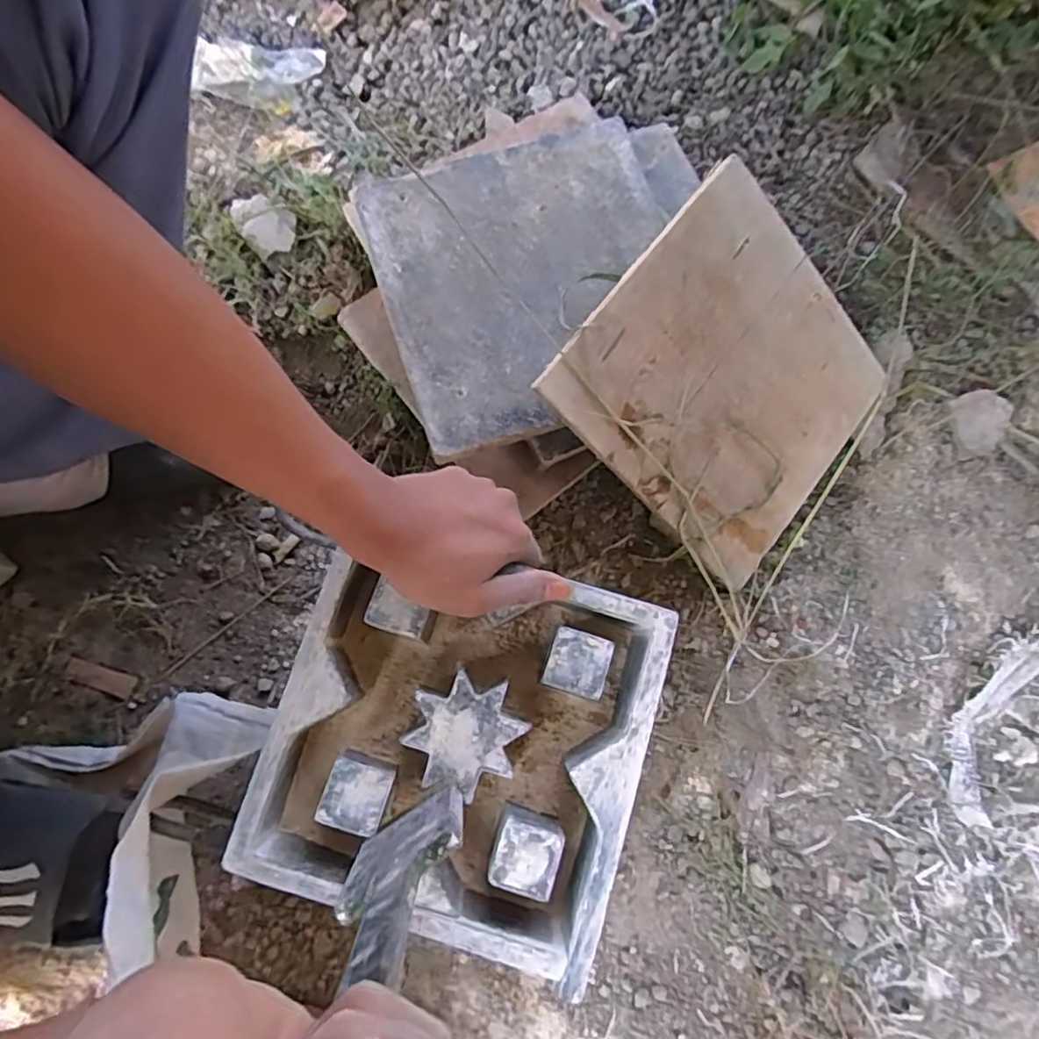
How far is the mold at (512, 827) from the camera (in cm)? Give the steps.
Opposite edges: (582, 581), (457, 951)
True size ≈ 26.0 cm
Size in the image = √((582 − 457)² + (951 − 581)²) = 391 px
Focal length ≈ 620 px
Distance = focal length × true size / size in the image = 620 × 26.0 / 391 = 41.2 cm
